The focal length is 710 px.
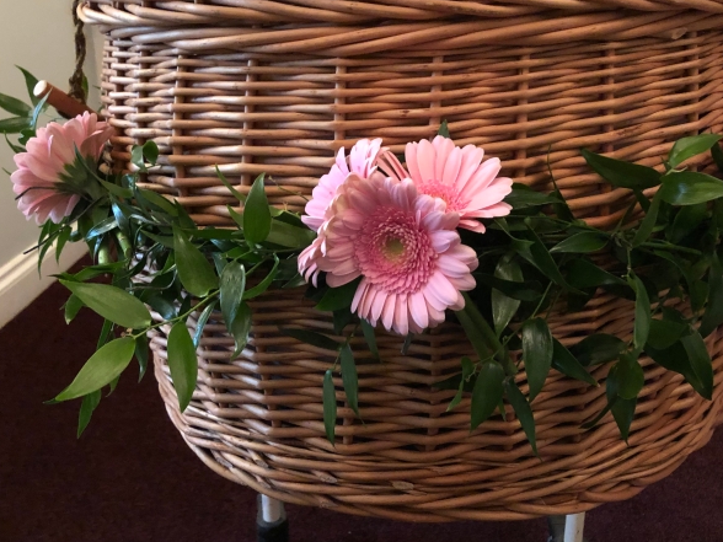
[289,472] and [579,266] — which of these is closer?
[579,266]

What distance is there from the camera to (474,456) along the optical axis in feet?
1.51

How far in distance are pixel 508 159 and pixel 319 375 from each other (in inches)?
7.0

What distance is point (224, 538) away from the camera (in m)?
0.87

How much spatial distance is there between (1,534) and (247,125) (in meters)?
0.72

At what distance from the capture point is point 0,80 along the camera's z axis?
1.33m

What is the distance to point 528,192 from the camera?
0.37 m

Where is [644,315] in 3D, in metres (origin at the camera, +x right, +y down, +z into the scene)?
(0.14, 0.02, 0.36)

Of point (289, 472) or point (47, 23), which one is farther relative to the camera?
point (47, 23)

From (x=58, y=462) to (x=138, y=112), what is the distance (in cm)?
71

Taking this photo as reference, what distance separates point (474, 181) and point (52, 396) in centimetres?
99

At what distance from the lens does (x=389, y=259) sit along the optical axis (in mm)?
349

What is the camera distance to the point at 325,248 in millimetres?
336

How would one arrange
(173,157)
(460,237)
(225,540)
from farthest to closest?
1. (225,540)
2. (173,157)
3. (460,237)

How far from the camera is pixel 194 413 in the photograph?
527 millimetres

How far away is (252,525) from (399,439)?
0.51 meters

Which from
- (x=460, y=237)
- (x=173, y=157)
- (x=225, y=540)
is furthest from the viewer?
(x=225, y=540)

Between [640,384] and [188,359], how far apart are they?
249mm

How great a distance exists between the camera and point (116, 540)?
2.86ft

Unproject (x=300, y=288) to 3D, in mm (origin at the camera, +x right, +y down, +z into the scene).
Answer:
(-36, 10, 428)

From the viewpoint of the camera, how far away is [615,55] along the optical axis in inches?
15.4

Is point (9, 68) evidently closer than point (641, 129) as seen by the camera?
No

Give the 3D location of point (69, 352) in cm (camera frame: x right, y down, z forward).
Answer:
(-51, 14, 126)
